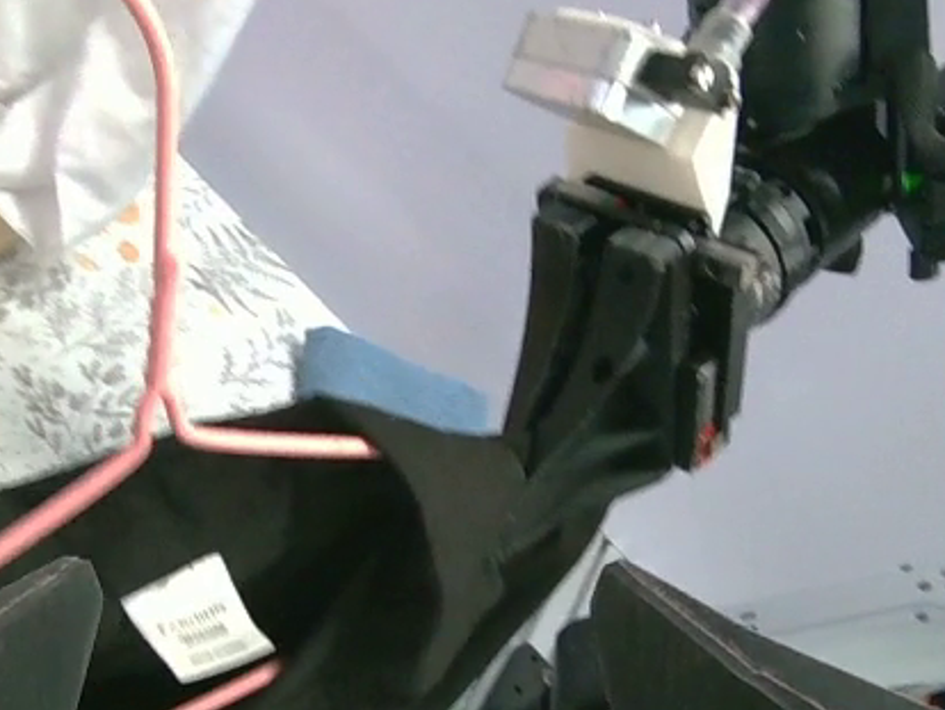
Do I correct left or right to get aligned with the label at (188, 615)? left
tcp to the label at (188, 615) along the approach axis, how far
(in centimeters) 4.8 centimeters
